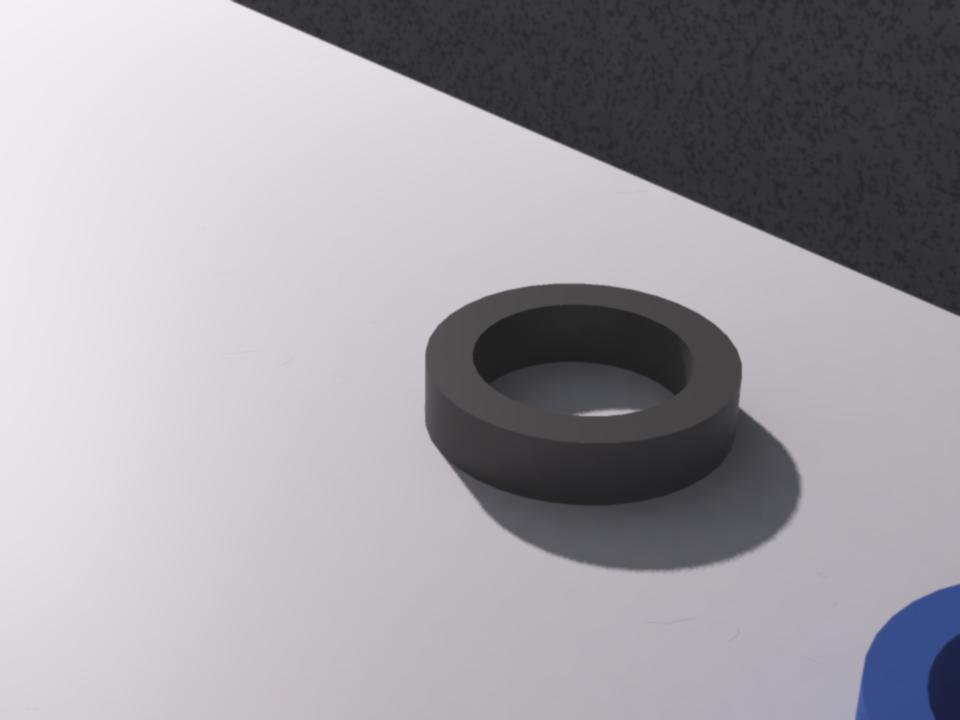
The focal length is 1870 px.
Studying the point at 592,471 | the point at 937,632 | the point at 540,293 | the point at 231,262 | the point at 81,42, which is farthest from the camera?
the point at 81,42

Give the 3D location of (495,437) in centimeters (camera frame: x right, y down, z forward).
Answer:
(0.5, 2.5, 60.5)

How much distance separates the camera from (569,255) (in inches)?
29.96

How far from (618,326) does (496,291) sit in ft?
0.240

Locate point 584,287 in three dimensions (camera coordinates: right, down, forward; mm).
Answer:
(38, -27, 686)

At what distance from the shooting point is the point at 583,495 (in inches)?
23.83

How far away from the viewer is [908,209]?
1.041 meters

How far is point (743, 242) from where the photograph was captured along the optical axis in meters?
0.775

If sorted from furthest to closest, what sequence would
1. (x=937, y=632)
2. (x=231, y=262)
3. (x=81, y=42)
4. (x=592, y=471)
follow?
(x=81, y=42) > (x=231, y=262) > (x=592, y=471) > (x=937, y=632)

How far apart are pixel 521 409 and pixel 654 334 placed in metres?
0.078

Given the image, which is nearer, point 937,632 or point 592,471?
point 937,632

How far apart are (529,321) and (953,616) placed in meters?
0.233

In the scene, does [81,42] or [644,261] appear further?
[81,42]

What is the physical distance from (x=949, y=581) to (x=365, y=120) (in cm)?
40.1

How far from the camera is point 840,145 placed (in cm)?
106.2

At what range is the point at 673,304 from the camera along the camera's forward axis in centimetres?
67.6

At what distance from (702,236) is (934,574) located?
9.30 inches

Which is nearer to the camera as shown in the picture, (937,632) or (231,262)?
(937,632)

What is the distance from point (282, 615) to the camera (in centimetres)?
55.4

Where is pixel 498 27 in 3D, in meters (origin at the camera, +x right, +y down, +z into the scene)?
(0.012, -0.220, 1.239)

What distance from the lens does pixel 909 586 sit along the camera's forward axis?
22.59 inches

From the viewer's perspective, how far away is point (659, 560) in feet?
1.911

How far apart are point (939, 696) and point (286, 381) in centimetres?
27.7
